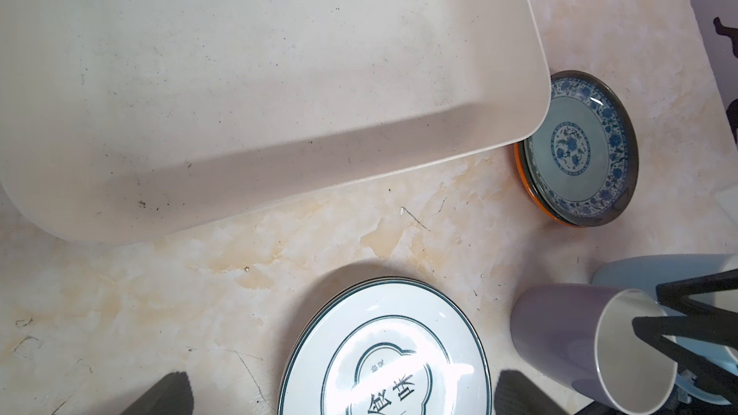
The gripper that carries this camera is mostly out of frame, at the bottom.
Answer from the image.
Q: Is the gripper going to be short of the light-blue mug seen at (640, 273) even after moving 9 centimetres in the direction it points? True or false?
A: True.
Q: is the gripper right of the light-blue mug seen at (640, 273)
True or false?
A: False.
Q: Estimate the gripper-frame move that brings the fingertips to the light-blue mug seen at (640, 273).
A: Right by 29.3 centimetres, down by 10.2 centimetres, forward by 18.8 centimetres.
